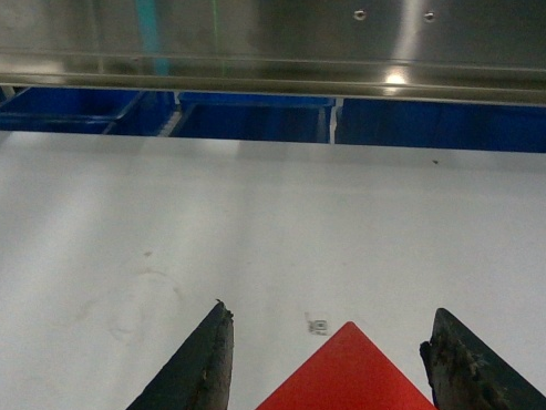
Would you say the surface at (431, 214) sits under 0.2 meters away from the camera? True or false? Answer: false
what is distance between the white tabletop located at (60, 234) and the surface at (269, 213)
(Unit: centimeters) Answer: 19.1
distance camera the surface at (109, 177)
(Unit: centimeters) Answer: 46.5
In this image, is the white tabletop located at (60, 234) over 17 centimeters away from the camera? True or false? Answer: true
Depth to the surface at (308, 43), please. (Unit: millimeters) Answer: 389
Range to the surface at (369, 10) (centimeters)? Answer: 36.5
